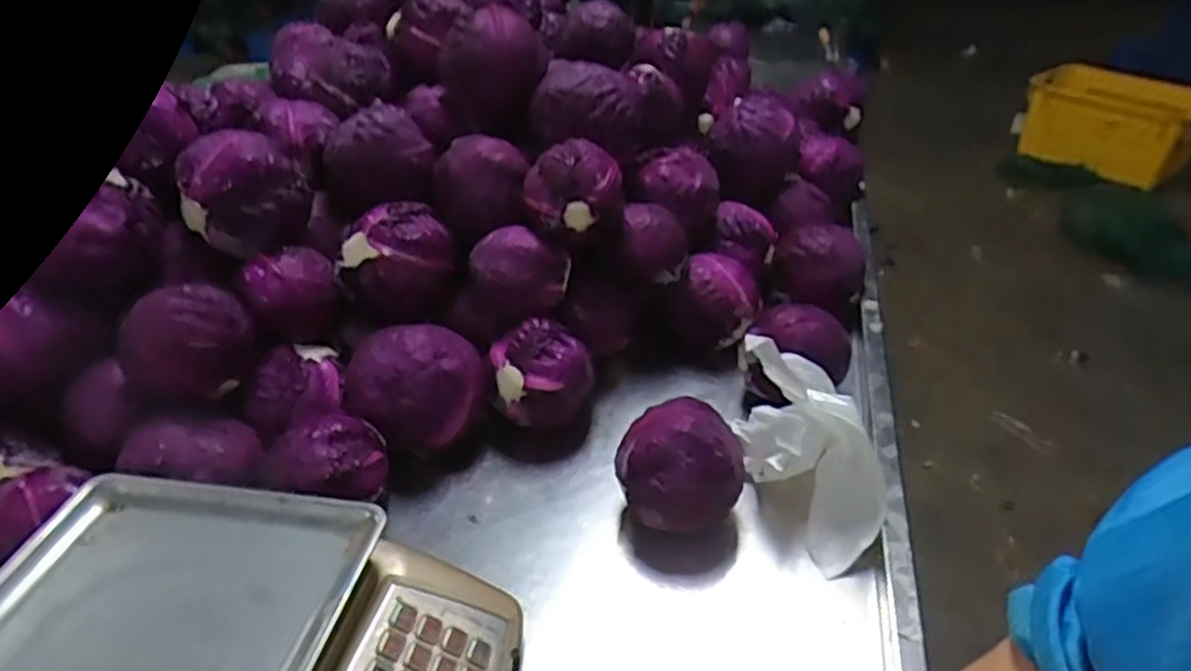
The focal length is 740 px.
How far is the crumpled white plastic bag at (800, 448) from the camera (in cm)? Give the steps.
Endpoints: (739, 346), (877, 536)
Physical size ≈ 20.3 cm
Size in the image = √((877 - 739)² + (536 - 346)²) = 235 px
Depth = focal length × physical size / size in the image = 740 × 20.3 / 235 = 63.9 cm
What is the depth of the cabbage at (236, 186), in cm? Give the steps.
Endpoints: (178, 195), (314, 195)
Physical size ≈ 13.2 cm
Size in the image = 314 - 178 = 136 px
Depth = focal length × physical size / size in the image = 740 × 13.2 / 136 = 71.8 cm
